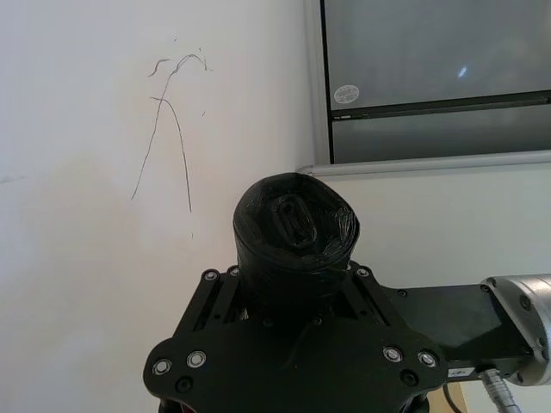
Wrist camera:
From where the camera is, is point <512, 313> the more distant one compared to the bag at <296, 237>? Yes
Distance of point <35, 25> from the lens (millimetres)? It's about 150 mm away.
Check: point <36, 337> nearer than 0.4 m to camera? Yes
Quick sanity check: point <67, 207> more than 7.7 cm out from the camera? Yes
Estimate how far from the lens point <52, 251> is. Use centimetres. Maybe 16.7 cm.
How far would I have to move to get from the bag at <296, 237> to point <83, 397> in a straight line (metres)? I get 0.176 m.
